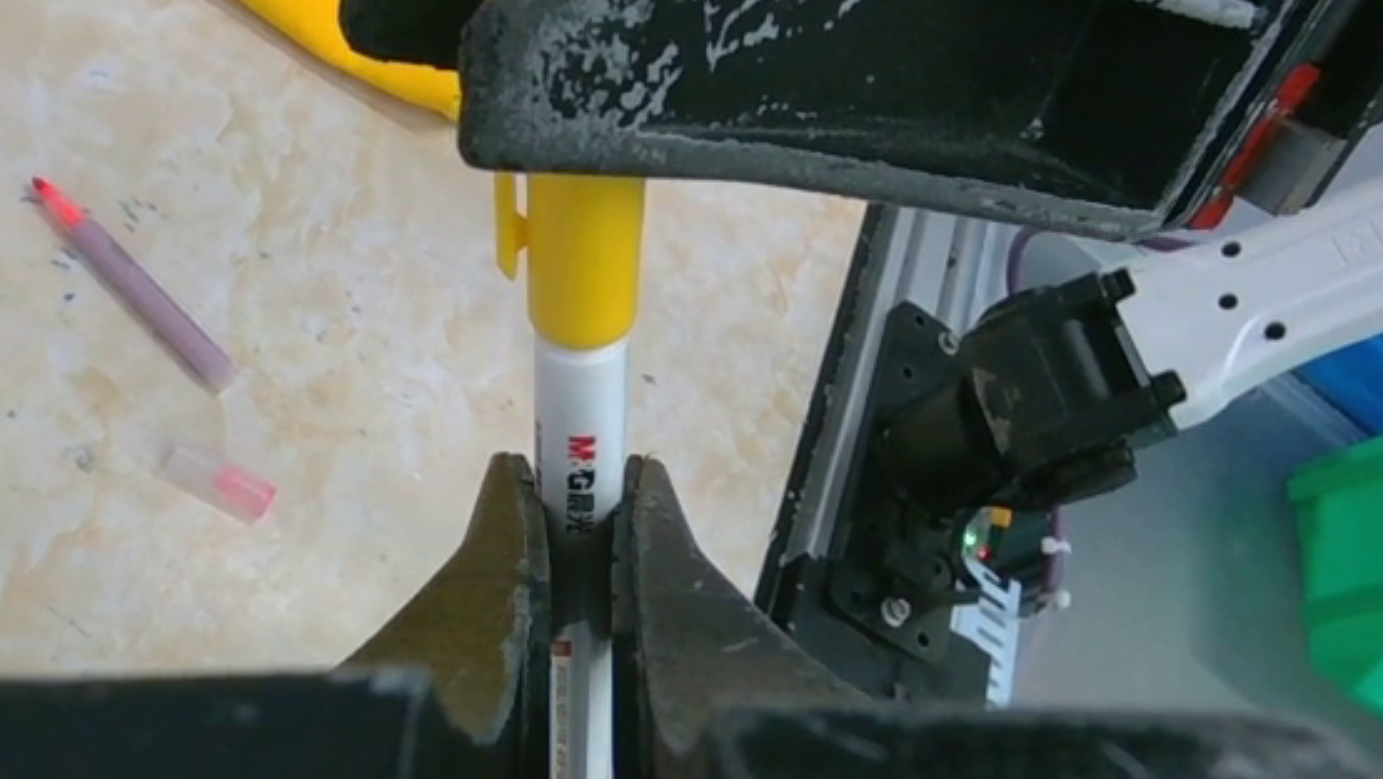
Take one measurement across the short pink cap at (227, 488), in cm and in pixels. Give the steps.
True span ~ 4.1 cm
Edge pixels: (166, 457), (268, 509)
Span in pixels = sqrt((268 - 166)**2 + (509 - 457)**2) = 114 px
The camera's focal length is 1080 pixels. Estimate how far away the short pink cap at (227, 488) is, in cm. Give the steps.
Distance from the camera = focal length * true span / span in pixels = 1080 * 4.1 / 114 = 38.8 cm
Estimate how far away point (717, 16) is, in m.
0.09
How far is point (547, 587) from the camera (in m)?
0.11
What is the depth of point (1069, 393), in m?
0.44
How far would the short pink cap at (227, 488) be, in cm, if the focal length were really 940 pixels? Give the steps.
Distance from the camera = focal length * true span / span in pixels = 940 * 4.1 / 114 = 33.8 cm
